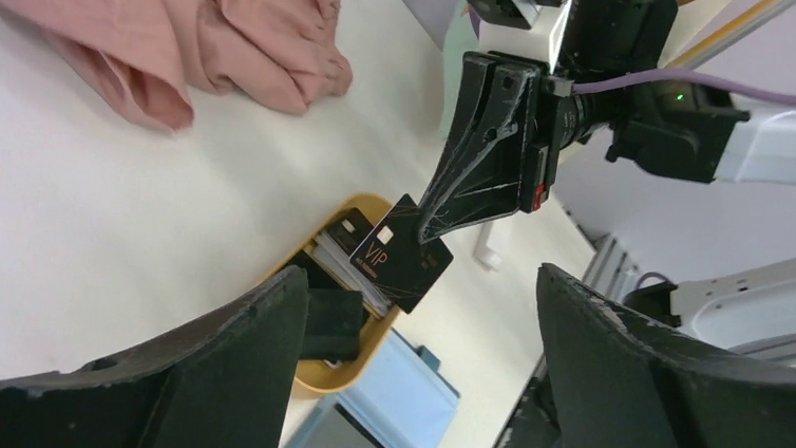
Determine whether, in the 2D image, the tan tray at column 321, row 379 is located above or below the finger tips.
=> Below
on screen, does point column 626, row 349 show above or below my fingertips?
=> Below
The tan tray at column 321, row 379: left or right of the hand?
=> Left
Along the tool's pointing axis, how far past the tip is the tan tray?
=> Approximately 4.6cm
